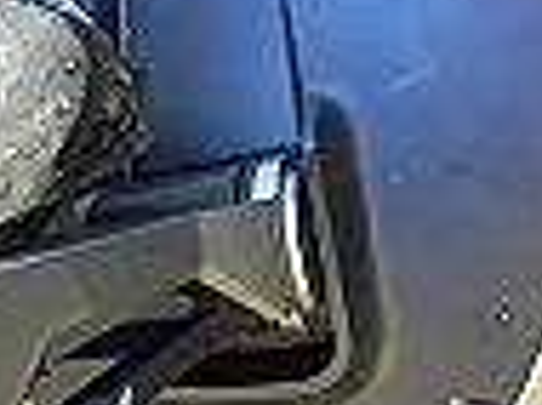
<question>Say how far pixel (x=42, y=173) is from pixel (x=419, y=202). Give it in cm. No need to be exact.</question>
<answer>25 cm</answer>
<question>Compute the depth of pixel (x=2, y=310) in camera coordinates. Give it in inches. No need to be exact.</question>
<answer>6 in</answer>
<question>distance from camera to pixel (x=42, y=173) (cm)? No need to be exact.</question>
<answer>28 cm</answer>
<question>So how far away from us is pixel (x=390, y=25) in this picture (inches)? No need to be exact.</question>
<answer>16 in</answer>
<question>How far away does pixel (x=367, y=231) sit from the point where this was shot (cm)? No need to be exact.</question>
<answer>38 cm</answer>
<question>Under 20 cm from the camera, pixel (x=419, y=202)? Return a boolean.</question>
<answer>False</answer>
